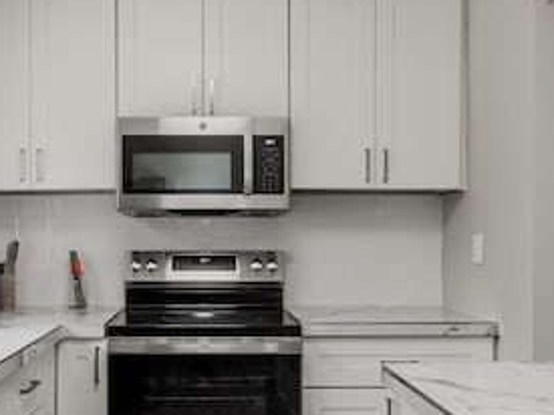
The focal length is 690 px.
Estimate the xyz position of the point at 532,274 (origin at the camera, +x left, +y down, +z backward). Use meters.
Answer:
(-0.89, 0.24, -2.53)

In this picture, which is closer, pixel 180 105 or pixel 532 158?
pixel 532 158

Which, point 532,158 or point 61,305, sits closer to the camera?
point 532,158

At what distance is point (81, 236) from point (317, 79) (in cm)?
131

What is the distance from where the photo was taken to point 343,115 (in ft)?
10.2

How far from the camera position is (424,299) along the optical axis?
11.1 ft

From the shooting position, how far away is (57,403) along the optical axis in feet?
8.48

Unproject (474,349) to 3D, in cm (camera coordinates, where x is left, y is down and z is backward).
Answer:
(-77, 57, -279)

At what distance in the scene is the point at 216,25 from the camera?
3035mm

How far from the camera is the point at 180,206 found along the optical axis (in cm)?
288

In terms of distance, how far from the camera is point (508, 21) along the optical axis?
277 cm

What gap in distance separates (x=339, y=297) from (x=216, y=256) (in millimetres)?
631

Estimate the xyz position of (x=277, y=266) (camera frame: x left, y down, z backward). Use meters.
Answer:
(0.01, 0.28, -3.22)

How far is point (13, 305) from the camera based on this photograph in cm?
306

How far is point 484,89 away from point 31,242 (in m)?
2.12

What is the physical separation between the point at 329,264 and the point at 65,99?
1443 millimetres

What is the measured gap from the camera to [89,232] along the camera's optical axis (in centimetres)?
322

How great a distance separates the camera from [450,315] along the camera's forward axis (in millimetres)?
3035

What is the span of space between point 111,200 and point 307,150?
37.8 inches

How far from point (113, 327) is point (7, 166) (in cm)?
92

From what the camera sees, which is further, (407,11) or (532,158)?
(407,11)
